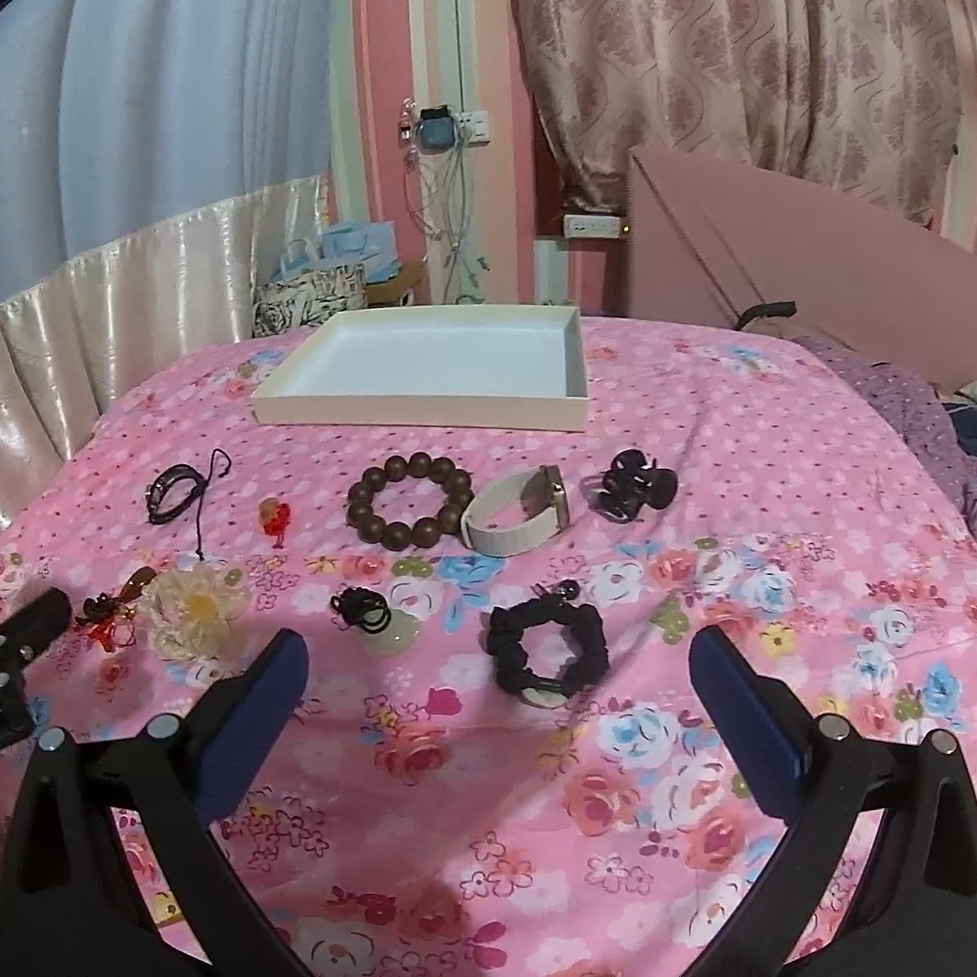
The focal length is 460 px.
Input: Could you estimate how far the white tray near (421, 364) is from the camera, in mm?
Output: 513
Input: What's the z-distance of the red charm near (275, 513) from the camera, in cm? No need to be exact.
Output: 33
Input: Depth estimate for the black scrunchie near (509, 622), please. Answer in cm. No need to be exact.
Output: 24
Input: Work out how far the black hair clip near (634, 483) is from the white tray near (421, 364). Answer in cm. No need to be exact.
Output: 31
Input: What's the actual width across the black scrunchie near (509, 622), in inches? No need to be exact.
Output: 2
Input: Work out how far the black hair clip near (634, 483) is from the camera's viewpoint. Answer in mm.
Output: 305
